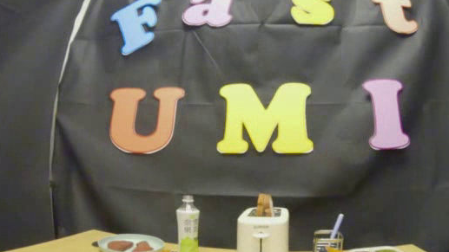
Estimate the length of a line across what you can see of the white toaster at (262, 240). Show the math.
Physical size ≈ 12.1 cm
Edge pixels: (237, 240), (288, 241)
Apparent size = √((288 − 237)² + (241 − 240)²) = 51 px
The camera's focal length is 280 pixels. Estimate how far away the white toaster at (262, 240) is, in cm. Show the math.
Depth = focal length × physical size ÷ apparent size = 280 × 12.1 ÷ 51 = 66.4 cm
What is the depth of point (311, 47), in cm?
103.8
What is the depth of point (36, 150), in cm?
91.7
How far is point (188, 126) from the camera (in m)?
1.02
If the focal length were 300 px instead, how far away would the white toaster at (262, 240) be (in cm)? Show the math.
Depth = focal length × physical size ÷ apparent size = 300 × 12.1 ÷ 51 = 71.2 cm
